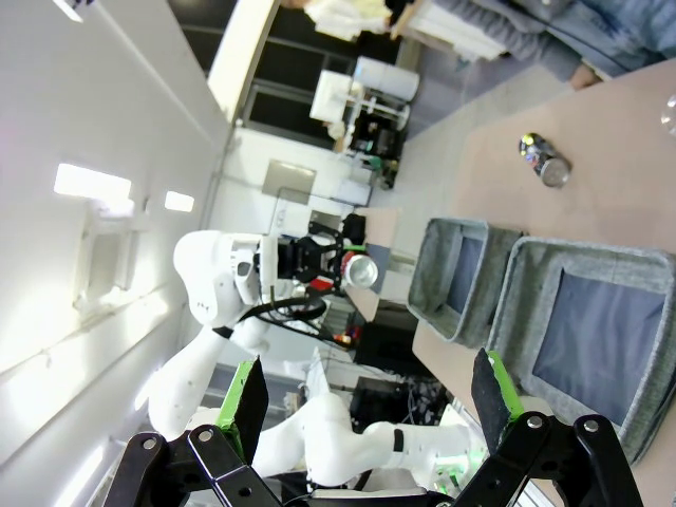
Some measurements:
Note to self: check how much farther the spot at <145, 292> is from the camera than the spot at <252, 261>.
around 3.00 m
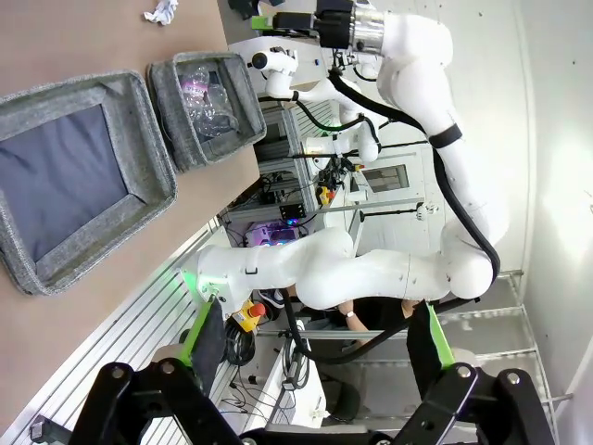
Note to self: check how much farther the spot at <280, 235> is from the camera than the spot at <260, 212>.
around 0.62 m
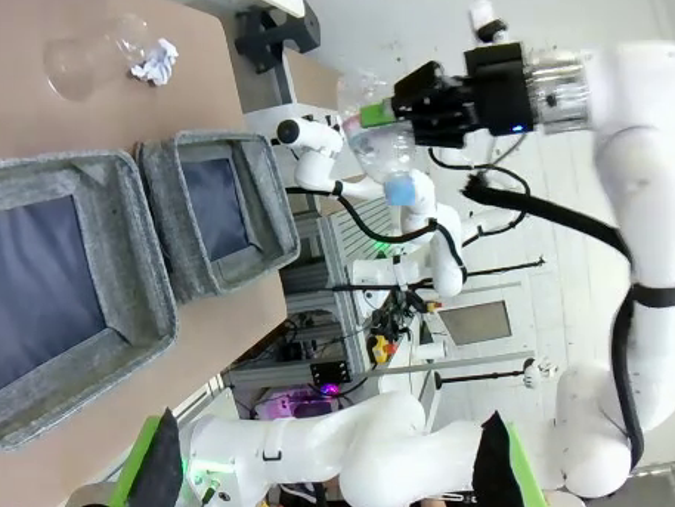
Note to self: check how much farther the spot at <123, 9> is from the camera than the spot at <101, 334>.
around 0.12 m
